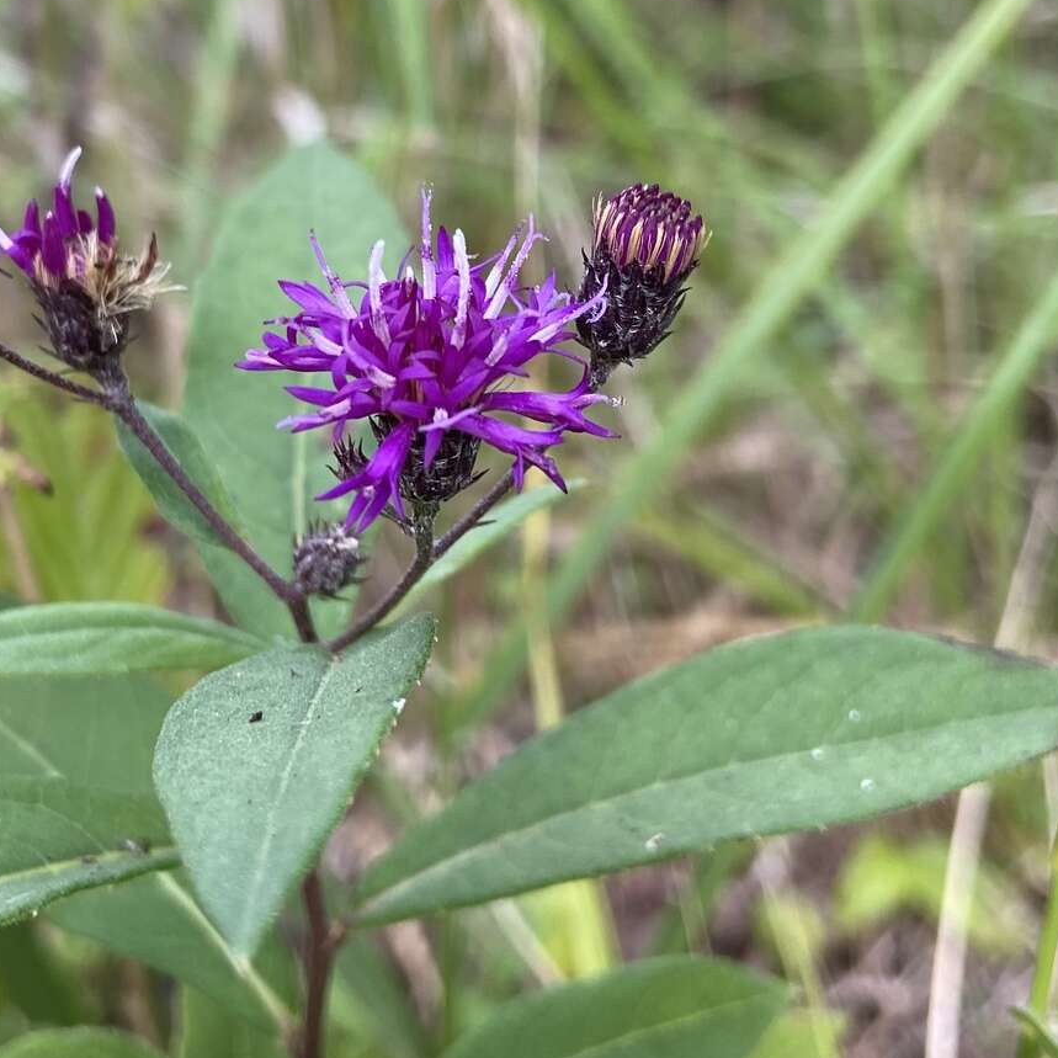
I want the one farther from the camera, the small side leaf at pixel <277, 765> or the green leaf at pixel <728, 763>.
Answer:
the green leaf
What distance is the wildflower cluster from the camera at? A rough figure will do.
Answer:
around 137 mm
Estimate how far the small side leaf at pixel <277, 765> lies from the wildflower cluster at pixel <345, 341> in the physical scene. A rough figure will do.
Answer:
around 26 mm
